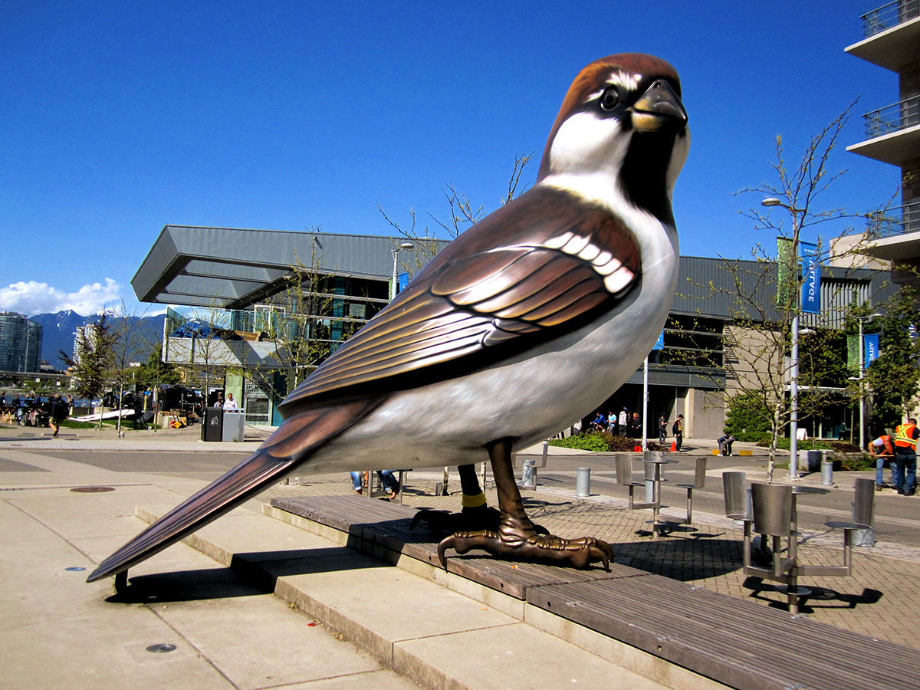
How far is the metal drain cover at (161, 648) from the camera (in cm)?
332.8
